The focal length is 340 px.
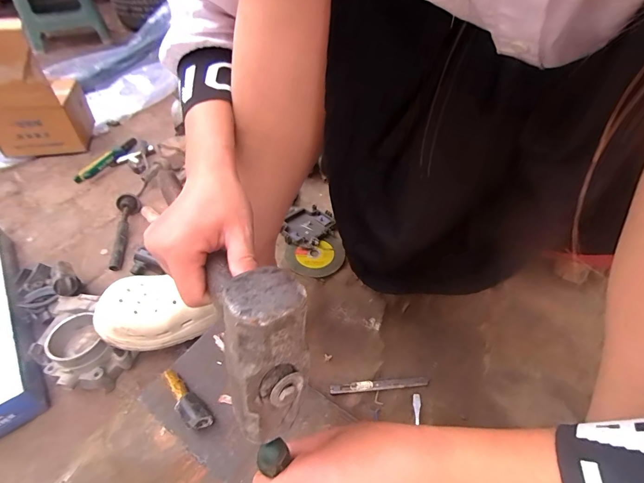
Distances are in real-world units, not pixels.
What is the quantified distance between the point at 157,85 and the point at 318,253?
0.828 meters

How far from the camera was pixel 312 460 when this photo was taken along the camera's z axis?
224 mm

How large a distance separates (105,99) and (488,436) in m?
1.201

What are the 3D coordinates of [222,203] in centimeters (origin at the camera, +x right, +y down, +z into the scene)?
(-7.8, -3.0, 27.0)

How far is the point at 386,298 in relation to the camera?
536 mm

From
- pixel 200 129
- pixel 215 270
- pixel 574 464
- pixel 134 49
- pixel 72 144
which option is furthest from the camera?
pixel 134 49

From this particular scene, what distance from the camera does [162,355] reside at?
0.474 m

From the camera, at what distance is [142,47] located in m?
1.187

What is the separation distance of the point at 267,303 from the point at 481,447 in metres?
0.157

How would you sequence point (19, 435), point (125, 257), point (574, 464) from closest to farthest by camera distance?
point (574, 464)
point (19, 435)
point (125, 257)

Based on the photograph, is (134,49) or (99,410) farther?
(134,49)

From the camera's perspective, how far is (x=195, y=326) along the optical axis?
45.6cm

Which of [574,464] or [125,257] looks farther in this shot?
[125,257]

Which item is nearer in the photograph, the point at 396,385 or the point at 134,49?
the point at 396,385

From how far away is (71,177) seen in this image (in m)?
0.779

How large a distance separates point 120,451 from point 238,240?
1.035ft

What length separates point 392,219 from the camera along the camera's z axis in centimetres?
36.2

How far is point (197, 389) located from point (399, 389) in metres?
0.242

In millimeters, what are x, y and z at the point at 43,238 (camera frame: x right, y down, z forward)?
(-516, -5, 637)

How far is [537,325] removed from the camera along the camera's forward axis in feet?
1.631

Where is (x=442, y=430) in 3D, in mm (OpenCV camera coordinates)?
(77, 121, 220)

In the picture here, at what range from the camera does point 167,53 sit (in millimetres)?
327

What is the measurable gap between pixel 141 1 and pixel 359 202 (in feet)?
5.632
